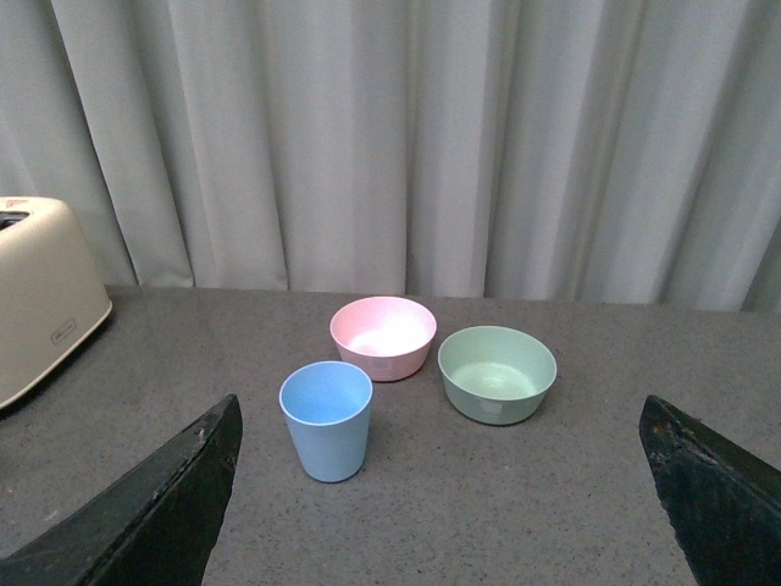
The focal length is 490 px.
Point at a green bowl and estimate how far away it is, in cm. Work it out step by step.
Position in the image: (497, 369)
Edges: (443, 375), (555, 375)
Span in pixels = 555 - 443 = 112 px
Physical span: about 11.5 cm
Distance from the camera = focal length * physical span / span in pixels = 490 * 11.5 / 112 = 50.3 cm
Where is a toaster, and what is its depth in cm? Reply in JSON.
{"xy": [55, 302], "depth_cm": 54.1}
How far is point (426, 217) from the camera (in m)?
0.672
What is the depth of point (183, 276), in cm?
72.5
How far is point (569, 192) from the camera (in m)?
0.621
